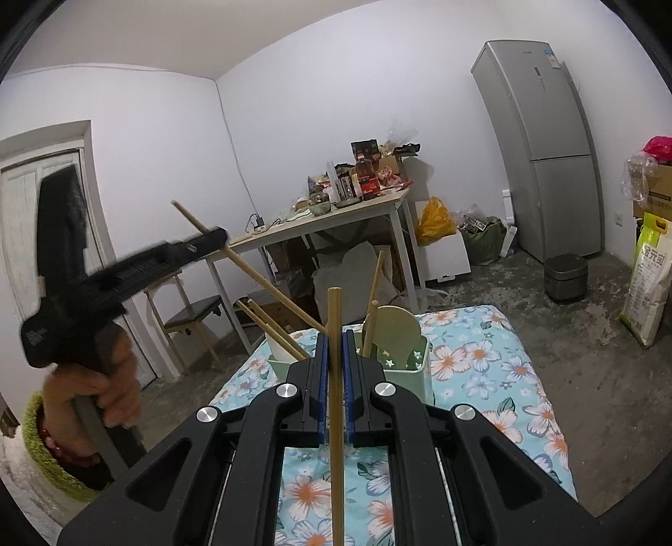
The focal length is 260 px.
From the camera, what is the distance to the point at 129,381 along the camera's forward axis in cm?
12.5

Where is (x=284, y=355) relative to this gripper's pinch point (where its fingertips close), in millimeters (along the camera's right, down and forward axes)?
(-59, 58, 173)

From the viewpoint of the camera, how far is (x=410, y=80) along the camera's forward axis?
168.4 cm

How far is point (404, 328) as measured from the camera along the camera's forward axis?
24.1cm

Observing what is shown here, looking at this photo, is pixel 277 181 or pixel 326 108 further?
pixel 277 181

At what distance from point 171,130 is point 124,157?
59.9cm

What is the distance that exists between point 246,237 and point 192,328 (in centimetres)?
90.4

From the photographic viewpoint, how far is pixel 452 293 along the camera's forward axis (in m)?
1.573

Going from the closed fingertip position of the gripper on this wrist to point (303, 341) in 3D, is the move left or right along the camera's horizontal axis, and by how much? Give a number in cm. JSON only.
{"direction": "left", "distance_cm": 6.5}

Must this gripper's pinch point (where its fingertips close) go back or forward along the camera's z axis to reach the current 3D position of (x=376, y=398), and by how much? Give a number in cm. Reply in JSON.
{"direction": "back", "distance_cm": 5.6}

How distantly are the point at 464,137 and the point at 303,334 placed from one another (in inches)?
82.34

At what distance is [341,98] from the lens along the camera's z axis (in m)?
1.944

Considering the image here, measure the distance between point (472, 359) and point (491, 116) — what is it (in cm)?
214.7

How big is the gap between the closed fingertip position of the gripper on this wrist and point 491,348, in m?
0.341

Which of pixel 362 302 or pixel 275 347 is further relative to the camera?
pixel 362 302

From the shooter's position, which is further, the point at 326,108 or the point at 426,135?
the point at 326,108

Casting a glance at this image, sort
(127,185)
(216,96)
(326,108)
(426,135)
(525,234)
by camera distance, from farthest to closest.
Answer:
1. (216,96)
2. (326,108)
3. (426,135)
4. (525,234)
5. (127,185)

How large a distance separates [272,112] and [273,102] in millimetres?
116

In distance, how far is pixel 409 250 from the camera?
1831mm

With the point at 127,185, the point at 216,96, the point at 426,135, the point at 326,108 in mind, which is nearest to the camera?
the point at 127,185

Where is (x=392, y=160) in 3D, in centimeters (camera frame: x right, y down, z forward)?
(44.5, -88.0, 175.5)

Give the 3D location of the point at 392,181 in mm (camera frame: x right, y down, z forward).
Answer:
(419, -678, 1698)

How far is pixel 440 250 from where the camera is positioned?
1696mm

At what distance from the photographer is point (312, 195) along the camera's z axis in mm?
1433

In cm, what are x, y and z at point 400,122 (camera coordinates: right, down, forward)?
(52.7, -120.9, 170.6)

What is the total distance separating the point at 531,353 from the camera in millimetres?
838

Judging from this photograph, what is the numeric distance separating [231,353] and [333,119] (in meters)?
2.154
